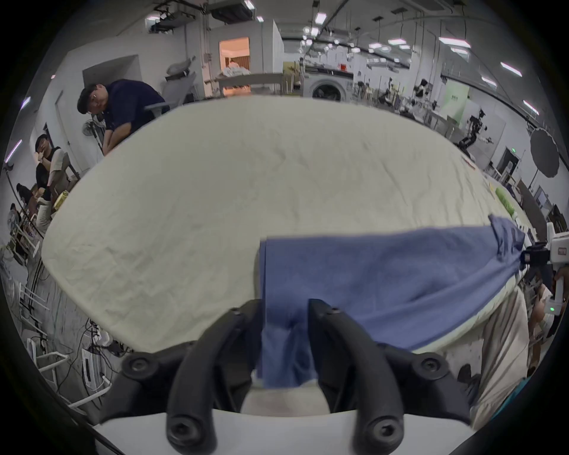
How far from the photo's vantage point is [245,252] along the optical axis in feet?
0.561

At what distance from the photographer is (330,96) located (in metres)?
1.789

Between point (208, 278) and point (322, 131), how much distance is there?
16.65 inches

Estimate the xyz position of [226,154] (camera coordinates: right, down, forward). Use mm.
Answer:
(-113, -142, 295)

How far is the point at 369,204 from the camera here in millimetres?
224

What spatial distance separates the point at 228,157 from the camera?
287 mm

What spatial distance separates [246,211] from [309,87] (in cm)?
209.3

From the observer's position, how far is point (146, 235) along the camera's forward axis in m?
0.172

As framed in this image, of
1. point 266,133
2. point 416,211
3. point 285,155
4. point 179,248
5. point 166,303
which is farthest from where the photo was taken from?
point 266,133

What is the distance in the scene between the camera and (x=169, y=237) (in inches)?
6.86

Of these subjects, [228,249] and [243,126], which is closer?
[228,249]

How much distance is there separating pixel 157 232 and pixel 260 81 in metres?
2.128

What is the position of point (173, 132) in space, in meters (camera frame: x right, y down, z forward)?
(-0.375, -0.321, 0.424)

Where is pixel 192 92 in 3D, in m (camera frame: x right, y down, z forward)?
(-3.215, -4.738, 4.002)

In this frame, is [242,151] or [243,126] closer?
[242,151]

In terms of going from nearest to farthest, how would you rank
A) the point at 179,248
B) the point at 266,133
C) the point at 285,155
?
1. the point at 179,248
2. the point at 285,155
3. the point at 266,133

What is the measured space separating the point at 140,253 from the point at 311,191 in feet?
0.804

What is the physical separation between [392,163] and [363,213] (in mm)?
210

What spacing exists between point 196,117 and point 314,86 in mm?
1689

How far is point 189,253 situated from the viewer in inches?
6.48

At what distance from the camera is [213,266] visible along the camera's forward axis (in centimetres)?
15.9

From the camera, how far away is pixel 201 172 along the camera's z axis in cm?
25.8

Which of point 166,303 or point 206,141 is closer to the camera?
point 166,303
